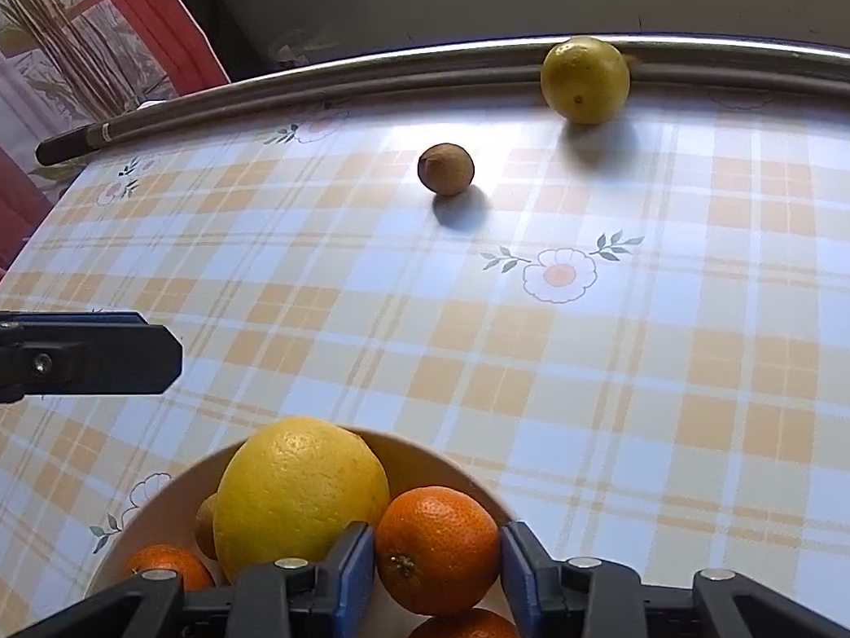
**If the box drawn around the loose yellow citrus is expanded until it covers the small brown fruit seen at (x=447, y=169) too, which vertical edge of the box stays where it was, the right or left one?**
Right.

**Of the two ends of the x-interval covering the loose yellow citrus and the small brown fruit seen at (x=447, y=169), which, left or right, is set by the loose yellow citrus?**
Right.

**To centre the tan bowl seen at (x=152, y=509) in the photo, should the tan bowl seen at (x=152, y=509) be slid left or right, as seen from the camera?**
Right.

